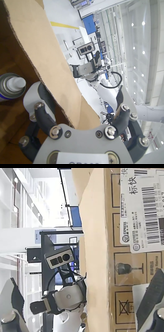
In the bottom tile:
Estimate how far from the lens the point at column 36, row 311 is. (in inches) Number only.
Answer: 10.0
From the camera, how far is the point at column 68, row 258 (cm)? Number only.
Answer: 32.7
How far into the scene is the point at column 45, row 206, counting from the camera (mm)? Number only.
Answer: 6166
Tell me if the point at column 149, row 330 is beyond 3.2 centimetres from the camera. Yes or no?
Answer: yes
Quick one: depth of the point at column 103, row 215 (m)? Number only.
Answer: 0.146
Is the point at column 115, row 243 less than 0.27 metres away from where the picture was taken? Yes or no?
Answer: yes
